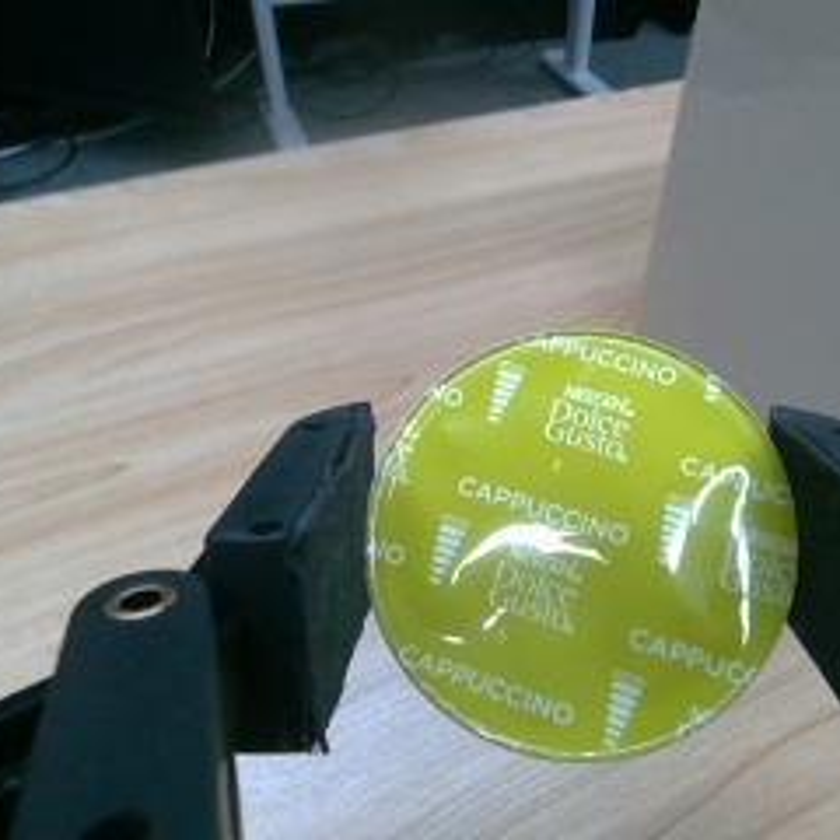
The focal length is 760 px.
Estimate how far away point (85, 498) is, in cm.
23.0
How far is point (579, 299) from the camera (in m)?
0.304
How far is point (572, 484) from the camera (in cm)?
8.7
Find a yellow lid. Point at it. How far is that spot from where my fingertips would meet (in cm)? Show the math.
Where the fingertips would meet: at (562, 464), depth ≈ 11.2 cm
Yellow lid: at (582, 533), depth ≈ 8.6 cm
Forward = object depth - fingertip depth = 8.6 - 11.2 = -2.6 cm
Right of the fingertips ≈ 0.0 cm
Down from the fingertips ≈ 0.6 cm
Distance = sqrt(forward^2 + right^2 + down^2) = sqrt((-2.6)^2 + 0.0^2 + 0.6^2) = 2.7 cm
